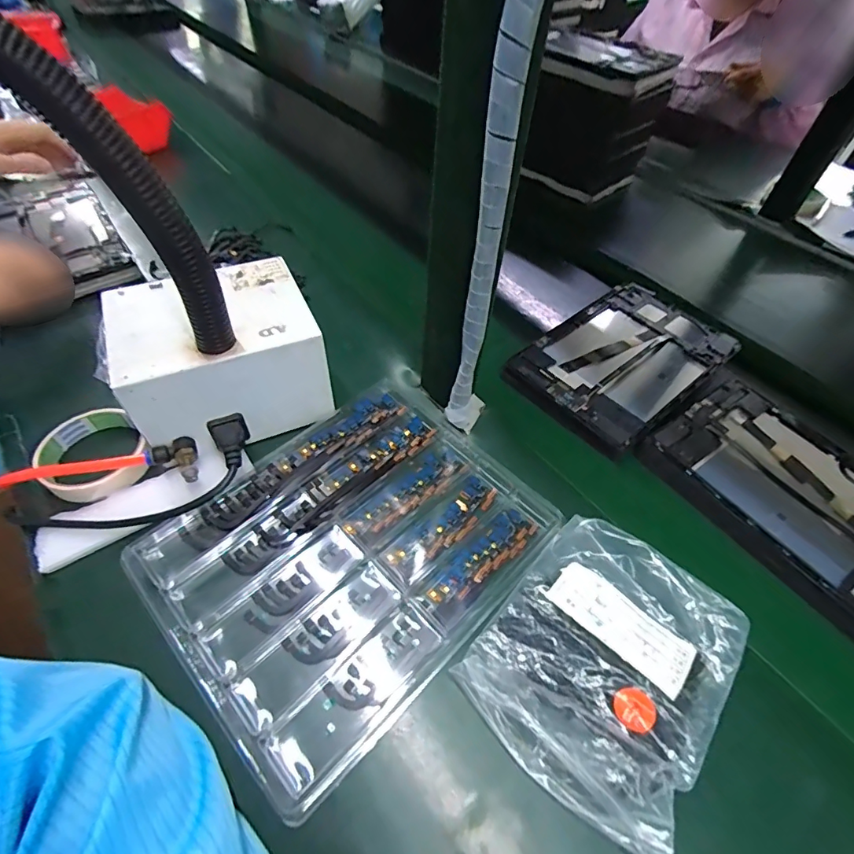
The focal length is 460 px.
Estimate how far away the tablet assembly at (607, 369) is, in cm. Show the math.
Edge pixels: (503, 376), (739, 343)
Physical size ≈ 25.9 cm
Size in pixels = sqrt((739 - 503)^2 + (376 - 343)^2) = 238 px
Distance = focal length * physical size / size in pixels = 460 * 25.9 / 238 = 50.1 cm
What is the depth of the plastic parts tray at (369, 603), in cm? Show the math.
Edge pixels: (542, 496), (265, 797)
Physical size ≈ 32.3 cm
Size in pixels = sqrt((542 - 265)^2 + (797 - 496)^2) = 409 px
Distance = focal length * physical size / size in pixels = 460 * 32.3 / 409 = 36.3 cm
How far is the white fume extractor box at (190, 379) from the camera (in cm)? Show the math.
Edge pixels: (108, 382), (323, 338)
Physical size ≈ 19.5 cm
Size in pixels = sqrt((323 - 108)^2 + (382 - 338)^2) = 219 px
Distance = focal length * physical size / size in pixels = 460 * 19.5 / 219 = 41.0 cm
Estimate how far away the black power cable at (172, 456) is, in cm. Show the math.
Edge pixels: (13, 516), (242, 457)
Physical size ≈ 18.5 cm
Size in pixels = sqrt((242 - 13)^2 + (516 - 457)^2) = 236 px
Distance = focal length * physical size / size in pixels = 460 * 18.5 / 236 = 36.1 cm
